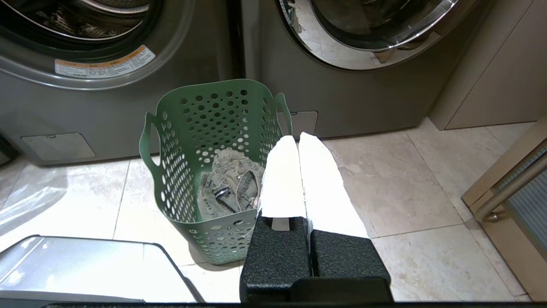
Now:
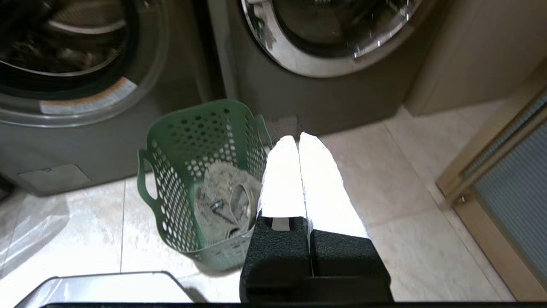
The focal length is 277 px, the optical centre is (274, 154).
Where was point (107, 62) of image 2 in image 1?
[128, 31]
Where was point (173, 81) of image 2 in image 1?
[193, 55]
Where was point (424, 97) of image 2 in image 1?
[453, 108]
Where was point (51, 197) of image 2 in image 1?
[52, 169]
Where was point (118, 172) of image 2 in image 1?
[124, 149]
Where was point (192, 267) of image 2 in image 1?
[188, 255]
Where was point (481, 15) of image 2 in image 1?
[526, 18]
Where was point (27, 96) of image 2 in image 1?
[43, 52]
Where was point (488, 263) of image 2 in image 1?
[523, 293]
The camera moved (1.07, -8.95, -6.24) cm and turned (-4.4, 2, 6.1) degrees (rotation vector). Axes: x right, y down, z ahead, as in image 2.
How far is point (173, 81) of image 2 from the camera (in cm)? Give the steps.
Match in image 1: (193, 55)
Lens distortion: small
Without the rotation = (193, 55) rotated by (4.4, -2, -6.1) degrees = (168, 39)
Disparity in y = 39 - 81 = -42 px
Pixels from centre = 39 - 154 = -115 px
Depth = (focal length * move down - pixels from centre * move ahead) / disparity = (277 * (-8.95) - (-115) * (-6.24)) / (-42) = (-2479.15 - 717.6) / (-42) = -3196.75 / (-42) = 76.1 cm
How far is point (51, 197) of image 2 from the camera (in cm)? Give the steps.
Match in image 1: (52, 169)
Lens distortion: small
Without the rotation = (52, 169) rotated by (4.4, -2, -6.1) degrees = (39, 172)
Disparity in y = 172 - 197 = -25 px
Pixels from centre = 172 - 154 = 18 px
Depth = (focal length * move down - pixels from centre * move ahead) / disparity = (277 * (-8.95) - 18 * (-6.24)) / (-25) = (-2479.15 - (-112.32)) / (-25) = -2366.83 / (-25) = 94.7 cm
